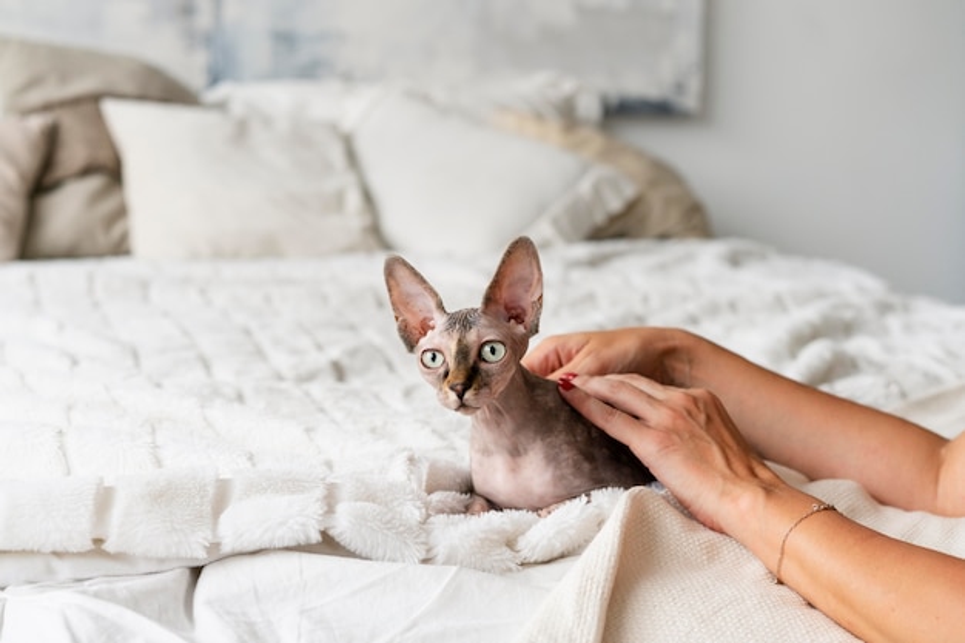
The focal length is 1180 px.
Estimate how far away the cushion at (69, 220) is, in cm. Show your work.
Opposite edges: (28, 216), (127, 216)
Actual size ~ 19.9 cm
Size in pixels = 127 - 28 = 99 px
Distance = focal length * actual size / size in pixels = 1180 * 19.9 / 99 = 237.2 cm
